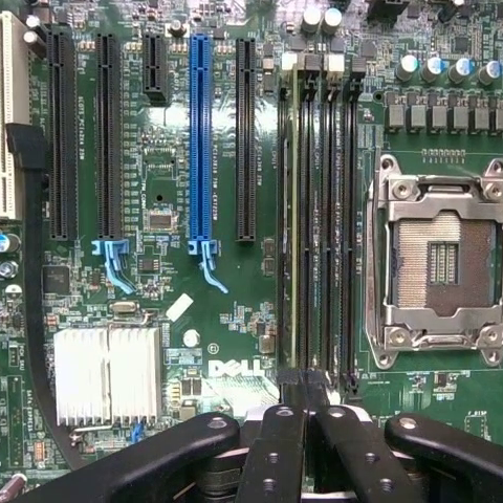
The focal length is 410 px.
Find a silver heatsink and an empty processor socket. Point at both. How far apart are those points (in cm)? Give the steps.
Silver heatsink: at (108, 374), depth: about 18.3 cm
Empty processor socket: at (446, 258), depth: about 19.9 cm
Gap across the image: about 16.6 cm
Depth gap = 19.9 - 18.3 = 1.6 cm
Total distance = sqrt(gap across the image^2 + depth gap^2) = sqrt(16.6^2 + 1.6^2) = 16.7 cm
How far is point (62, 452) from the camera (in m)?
0.184
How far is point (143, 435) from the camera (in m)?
0.193
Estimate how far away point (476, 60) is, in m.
0.199
